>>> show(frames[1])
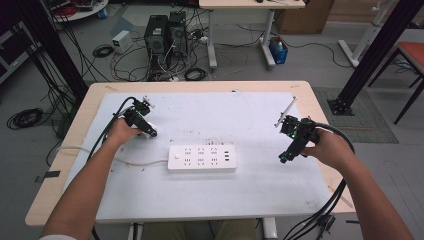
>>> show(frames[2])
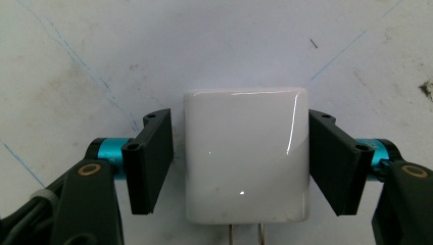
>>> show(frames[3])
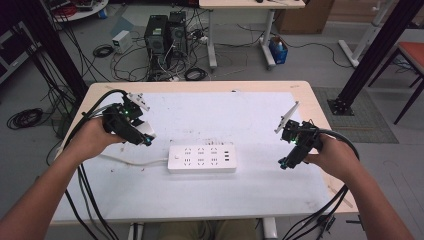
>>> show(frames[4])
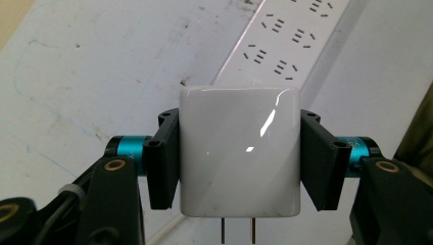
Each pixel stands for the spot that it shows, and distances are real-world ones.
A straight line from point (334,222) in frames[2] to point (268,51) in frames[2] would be 0.087 m long.
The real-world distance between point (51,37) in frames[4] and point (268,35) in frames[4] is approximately 0.289 m.
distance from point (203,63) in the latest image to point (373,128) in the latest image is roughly 0.217 m
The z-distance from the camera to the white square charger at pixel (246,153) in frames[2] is 0.075 m.
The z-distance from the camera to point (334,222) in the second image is 0.105 m.
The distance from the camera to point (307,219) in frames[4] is 0.250 m.
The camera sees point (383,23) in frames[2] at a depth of 0.106 m.
